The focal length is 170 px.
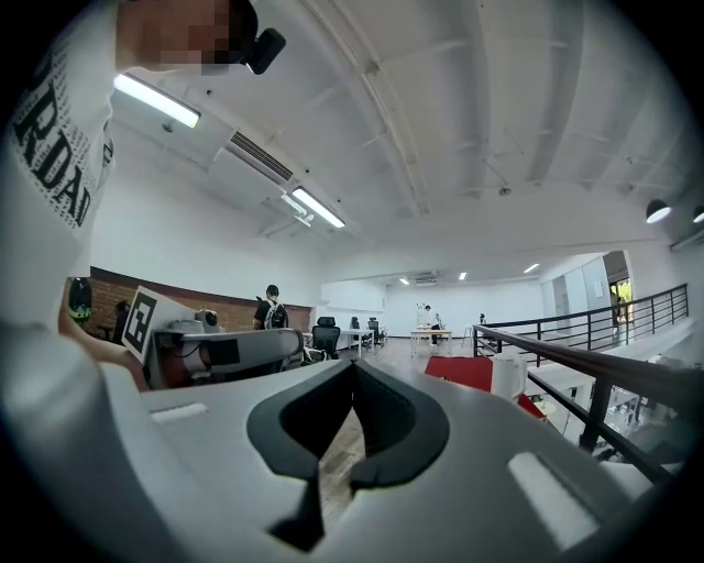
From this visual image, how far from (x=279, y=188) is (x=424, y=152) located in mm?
2026

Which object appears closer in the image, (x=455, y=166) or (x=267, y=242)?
(x=455, y=166)

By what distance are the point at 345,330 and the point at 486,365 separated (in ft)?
13.44

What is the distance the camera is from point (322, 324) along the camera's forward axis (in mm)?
2700

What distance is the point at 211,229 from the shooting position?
2.11 m

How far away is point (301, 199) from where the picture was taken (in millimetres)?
2082

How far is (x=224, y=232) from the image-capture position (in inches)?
90.36

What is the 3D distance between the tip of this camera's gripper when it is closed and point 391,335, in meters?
7.13

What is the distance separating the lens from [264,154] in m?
1.35

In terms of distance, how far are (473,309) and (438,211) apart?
14.901 feet

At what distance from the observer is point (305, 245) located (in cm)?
383.0

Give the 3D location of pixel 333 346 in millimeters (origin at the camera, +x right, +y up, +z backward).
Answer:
(-320, -1069, -2536)

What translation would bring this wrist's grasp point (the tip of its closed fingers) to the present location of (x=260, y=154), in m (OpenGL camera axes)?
(-0.955, 1.350, -1.214)

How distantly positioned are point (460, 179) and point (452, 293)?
4753 millimetres

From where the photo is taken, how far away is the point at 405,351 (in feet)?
15.52

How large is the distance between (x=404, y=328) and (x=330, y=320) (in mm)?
4632

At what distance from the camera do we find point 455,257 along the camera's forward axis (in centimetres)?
270.6

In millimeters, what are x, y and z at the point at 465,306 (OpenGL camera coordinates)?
(4307, -993, -5614)

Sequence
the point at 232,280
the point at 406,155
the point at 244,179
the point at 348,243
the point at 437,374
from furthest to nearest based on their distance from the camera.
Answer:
the point at 348,243
the point at 232,280
the point at 406,155
the point at 244,179
the point at 437,374

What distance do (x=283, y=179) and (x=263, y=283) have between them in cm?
196.4

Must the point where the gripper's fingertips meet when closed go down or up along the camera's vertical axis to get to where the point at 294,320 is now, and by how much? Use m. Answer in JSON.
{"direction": "down", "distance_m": 0.850}

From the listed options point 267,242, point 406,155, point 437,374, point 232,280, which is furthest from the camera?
point 267,242

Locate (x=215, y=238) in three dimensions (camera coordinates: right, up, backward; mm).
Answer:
(-2235, 684, -2161)

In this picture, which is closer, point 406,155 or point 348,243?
point 406,155

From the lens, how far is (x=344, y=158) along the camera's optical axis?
2.00m

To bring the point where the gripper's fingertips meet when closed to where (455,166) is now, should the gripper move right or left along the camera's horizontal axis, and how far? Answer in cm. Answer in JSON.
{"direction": "right", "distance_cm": 160.4}

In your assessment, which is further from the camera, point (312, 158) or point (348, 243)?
point (348, 243)
